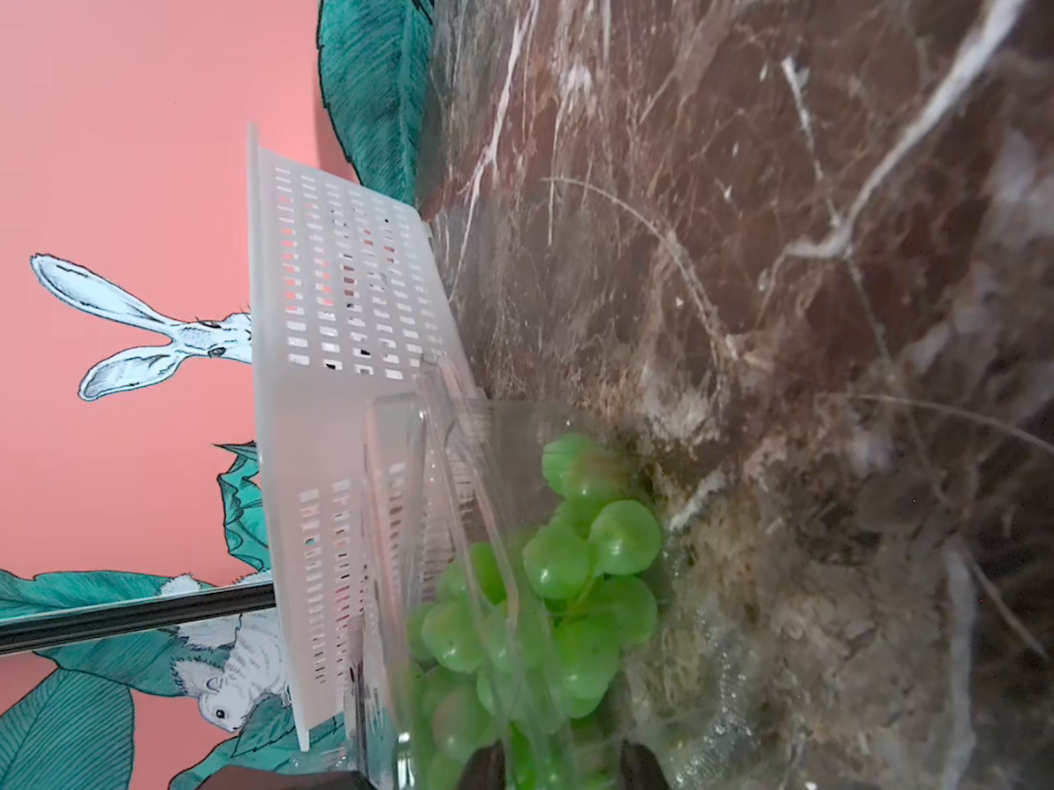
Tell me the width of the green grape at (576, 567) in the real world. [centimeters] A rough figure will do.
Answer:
2 cm.
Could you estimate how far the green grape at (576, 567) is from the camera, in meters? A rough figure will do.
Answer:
0.16 m.
